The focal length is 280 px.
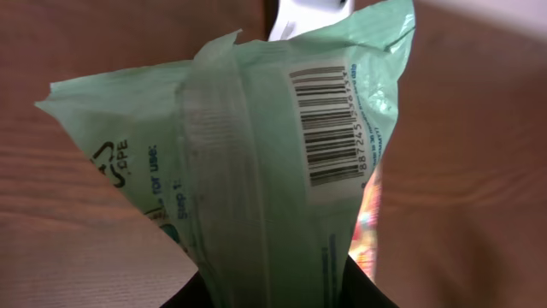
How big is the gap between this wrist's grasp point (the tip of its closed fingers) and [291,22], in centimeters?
25.2

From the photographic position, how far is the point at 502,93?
1.638 feet

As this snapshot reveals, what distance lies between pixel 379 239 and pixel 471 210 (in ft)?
0.609

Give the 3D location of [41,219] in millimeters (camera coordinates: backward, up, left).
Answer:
(-232, -55, 198)

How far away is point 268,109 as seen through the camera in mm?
73

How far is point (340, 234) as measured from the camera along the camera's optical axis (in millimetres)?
66

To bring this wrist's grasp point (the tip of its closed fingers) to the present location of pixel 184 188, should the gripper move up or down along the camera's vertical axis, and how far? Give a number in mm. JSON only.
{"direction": "up", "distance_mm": 25}

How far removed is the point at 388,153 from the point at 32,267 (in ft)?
1.305

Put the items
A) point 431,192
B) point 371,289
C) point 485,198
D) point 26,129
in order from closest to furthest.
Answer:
point 371,289 < point 26,129 < point 431,192 < point 485,198

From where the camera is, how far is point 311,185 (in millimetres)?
68

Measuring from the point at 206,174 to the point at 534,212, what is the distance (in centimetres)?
64.1

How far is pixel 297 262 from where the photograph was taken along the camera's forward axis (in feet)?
0.211

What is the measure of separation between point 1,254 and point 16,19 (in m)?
0.201

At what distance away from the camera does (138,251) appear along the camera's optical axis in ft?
0.836

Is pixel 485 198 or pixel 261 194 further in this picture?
pixel 485 198

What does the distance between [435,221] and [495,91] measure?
28.3 cm

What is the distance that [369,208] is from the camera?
1.015 ft

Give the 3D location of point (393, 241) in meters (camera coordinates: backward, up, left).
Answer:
(-0.363, -0.115, -0.155)

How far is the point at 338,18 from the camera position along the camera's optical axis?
11.71 inches

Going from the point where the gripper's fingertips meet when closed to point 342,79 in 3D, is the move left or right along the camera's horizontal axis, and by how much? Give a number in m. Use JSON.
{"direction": "right", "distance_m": 0.020}

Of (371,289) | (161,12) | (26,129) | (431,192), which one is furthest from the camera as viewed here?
(431,192)

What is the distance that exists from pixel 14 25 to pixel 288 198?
1.042 feet

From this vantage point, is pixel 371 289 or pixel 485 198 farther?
pixel 485 198

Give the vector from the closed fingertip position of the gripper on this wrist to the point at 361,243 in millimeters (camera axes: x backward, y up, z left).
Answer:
(-202, -62, -94)

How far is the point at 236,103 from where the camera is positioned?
0.073 m

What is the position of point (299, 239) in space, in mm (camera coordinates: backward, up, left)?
(-65, -20, -6)
